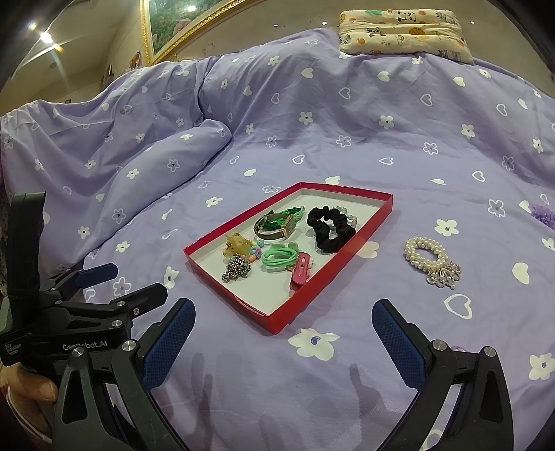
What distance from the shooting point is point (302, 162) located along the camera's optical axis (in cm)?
55.0

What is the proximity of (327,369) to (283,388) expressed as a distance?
0.114 feet

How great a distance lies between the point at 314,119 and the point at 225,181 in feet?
1.06

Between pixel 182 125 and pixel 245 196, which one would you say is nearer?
pixel 245 196

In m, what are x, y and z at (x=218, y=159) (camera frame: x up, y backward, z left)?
(0.293, -0.739, 0.240)

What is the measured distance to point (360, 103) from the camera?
1.574 ft

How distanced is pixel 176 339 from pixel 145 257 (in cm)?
34.6

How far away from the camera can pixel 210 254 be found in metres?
0.33

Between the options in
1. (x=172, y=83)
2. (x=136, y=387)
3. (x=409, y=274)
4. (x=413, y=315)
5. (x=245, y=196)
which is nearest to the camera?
(x=136, y=387)

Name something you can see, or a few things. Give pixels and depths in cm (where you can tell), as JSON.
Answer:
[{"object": "watch", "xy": [275, 226]}, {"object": "pearl bracelet", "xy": [432, 260]}, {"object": "red tray", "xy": [283, 311], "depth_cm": 17.8}, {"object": "black scrunchie", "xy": [330, 233]}, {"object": "pink clip", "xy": [300, 272], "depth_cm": 23.1}, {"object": "patterned pillow", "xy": [404, 31]}]

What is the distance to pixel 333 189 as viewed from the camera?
0.41 metres

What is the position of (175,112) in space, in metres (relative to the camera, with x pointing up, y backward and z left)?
(0.564, -0.752, 0.480)

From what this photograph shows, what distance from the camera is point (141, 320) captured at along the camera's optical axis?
0.728 ft

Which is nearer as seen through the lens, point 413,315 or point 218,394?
point 218,394

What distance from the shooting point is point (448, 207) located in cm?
28.2

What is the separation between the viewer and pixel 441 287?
7.08 inches

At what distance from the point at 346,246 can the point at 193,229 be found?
1.001 ft

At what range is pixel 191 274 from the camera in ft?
0.94
